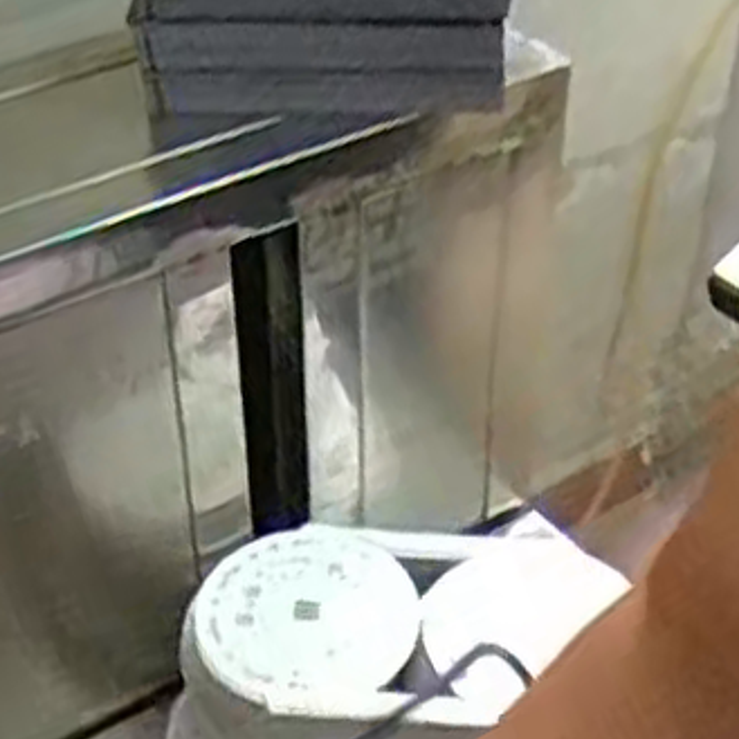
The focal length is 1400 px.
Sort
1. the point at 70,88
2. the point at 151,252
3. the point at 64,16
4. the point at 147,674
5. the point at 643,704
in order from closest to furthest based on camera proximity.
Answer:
the point at 643,704 → the point at 151,252 → the point at 70,88 → the point at 147,674 → the point at 64,16

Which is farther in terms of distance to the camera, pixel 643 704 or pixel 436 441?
pixel 436 441

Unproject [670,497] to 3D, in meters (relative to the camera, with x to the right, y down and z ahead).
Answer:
(0.371, 0.158, 1.734)

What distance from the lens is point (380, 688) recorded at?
58.2 centimetres

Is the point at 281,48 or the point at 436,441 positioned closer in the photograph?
the point at 281,48

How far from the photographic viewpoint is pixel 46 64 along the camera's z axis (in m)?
0.603

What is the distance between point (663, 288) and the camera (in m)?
1.562

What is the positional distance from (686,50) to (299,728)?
922mm

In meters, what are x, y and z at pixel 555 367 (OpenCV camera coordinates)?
(0.198, -0.002, 1.490)

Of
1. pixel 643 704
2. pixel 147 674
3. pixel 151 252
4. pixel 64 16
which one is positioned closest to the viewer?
pixel 643 704

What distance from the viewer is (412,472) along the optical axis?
70.2 cm

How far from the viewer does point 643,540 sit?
1696 millimetres

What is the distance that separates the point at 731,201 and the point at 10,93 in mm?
1105

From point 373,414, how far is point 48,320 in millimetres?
188

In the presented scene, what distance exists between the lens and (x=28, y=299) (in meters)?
0.522

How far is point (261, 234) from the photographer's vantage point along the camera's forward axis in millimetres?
566

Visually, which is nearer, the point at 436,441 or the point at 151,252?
the point at 151,252

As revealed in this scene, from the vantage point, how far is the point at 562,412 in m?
1.555

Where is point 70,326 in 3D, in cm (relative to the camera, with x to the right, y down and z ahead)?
(-11.6, -1.6, 53.7)

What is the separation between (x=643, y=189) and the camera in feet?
4.607

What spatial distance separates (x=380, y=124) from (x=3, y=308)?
16.9 cm

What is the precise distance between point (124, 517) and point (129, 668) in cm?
9.7

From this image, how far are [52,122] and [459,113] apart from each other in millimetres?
176
